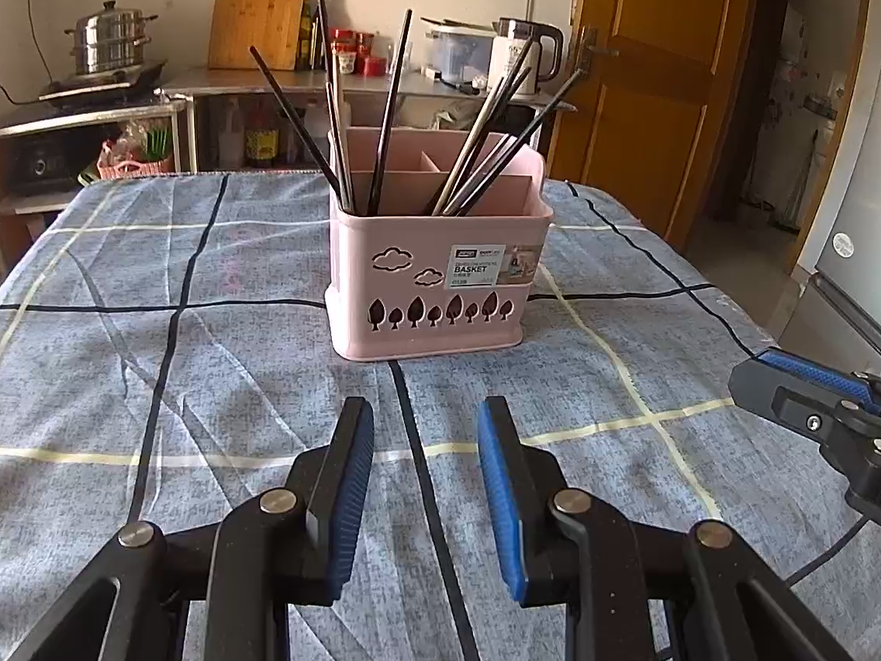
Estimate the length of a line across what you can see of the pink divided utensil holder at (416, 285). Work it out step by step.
True size ≈ 17.1 cm
Opposite edges: (434, 354), (443, 131)
Apparent size = √((443 - 434)² + (354 - 131)²) = 223 px
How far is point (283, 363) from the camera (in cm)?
30.8
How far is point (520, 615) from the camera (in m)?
0.19
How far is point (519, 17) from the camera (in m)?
1.57
